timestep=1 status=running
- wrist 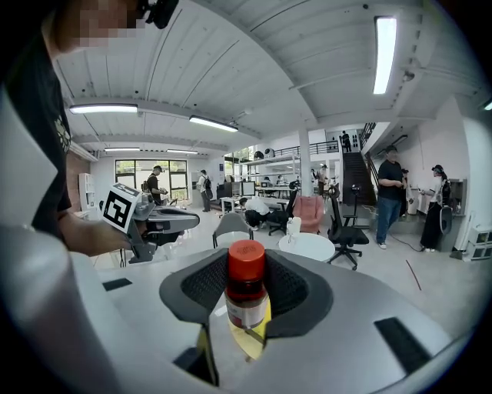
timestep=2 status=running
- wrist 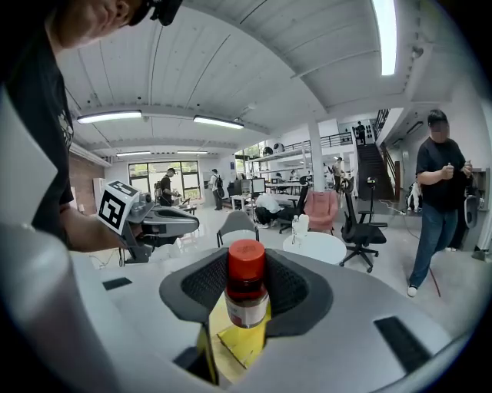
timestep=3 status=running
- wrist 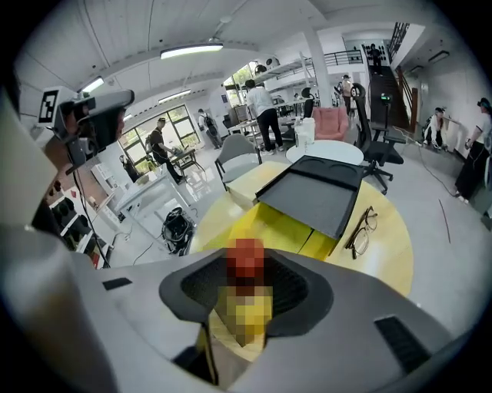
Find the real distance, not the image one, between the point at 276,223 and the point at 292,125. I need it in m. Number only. 2.19
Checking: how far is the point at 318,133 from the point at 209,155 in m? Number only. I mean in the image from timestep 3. 3.77
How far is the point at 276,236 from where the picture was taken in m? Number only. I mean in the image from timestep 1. 2.44
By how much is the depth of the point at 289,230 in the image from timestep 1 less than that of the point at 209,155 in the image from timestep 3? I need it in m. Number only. 3.26
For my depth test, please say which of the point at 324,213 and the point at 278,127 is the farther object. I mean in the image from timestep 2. point at 278,127
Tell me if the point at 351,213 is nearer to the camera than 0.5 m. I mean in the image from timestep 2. no
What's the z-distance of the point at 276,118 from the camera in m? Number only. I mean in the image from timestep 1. 2.70
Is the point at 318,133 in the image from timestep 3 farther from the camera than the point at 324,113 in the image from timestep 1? no
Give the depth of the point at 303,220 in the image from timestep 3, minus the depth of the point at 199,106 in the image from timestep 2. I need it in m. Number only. -1.85
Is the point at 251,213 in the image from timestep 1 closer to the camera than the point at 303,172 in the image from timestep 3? no
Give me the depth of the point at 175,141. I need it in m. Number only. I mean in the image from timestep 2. 3.60
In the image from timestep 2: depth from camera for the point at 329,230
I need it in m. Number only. 2.07
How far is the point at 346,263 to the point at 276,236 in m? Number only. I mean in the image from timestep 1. 1.44
